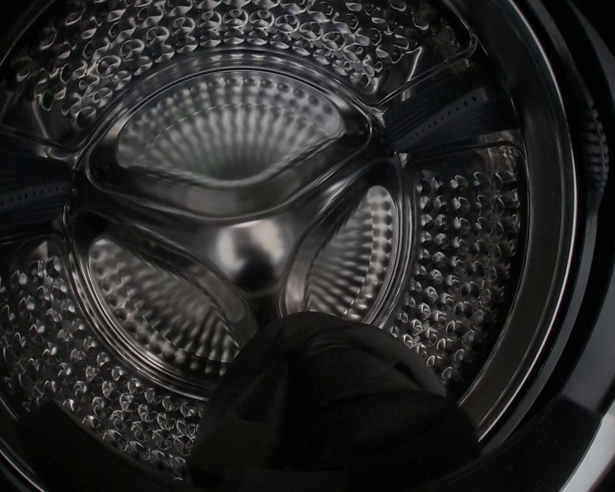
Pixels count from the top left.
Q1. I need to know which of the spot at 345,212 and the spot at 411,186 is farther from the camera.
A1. It's the spot at 411,186.

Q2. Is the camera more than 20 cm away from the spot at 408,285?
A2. Yes

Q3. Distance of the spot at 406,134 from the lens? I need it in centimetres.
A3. Estimated at 19.3 cm.

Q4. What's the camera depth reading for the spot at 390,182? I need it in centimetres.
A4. I'd say 26.3 cm.

